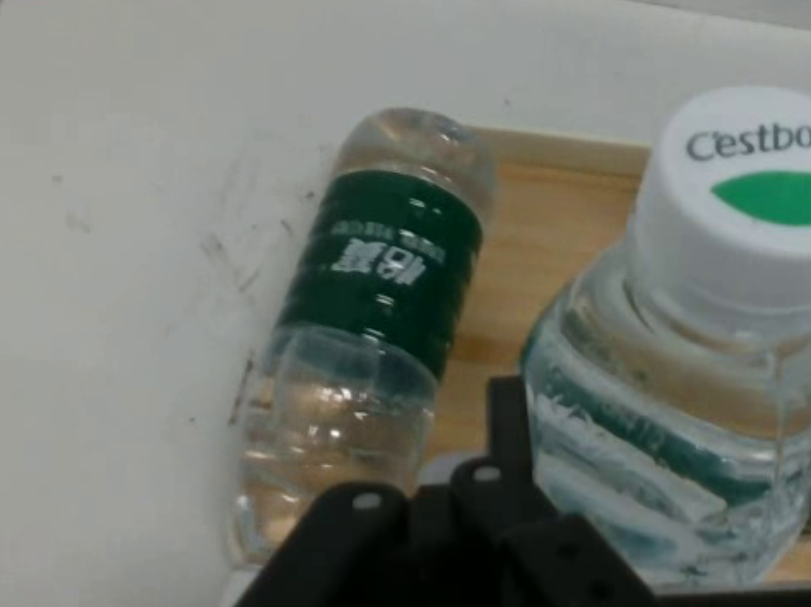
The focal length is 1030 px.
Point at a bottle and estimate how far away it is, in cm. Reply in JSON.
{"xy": [339, 409], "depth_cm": 33.0}
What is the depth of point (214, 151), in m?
0.437
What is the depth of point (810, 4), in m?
0.437
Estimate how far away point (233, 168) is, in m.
0.432
